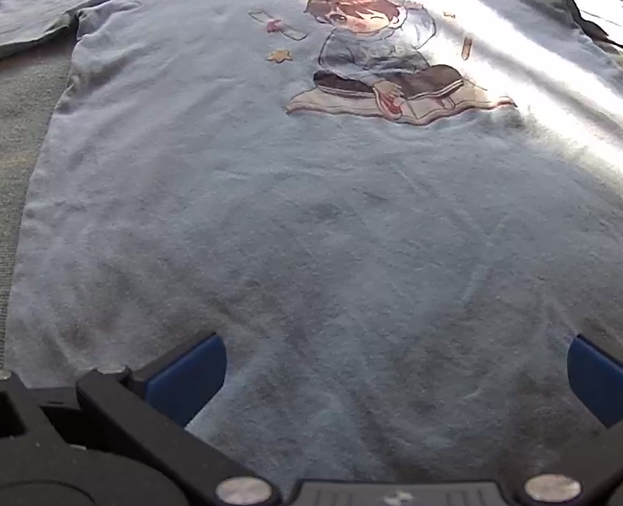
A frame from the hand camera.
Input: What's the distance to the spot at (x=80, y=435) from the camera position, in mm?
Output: I'd estimate 89 millimeters.
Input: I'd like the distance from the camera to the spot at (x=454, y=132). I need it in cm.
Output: The spot at (x=454, y=132) sits about 25.3 centimeters away.
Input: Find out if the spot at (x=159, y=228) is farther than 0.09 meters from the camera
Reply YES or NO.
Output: YES.
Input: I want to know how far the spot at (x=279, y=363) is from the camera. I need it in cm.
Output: It's 17.0 centimeters away.
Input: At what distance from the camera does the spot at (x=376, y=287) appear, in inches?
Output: It's roughly 7.5 inches from the lens.
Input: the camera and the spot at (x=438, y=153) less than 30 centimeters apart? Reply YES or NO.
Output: YES.
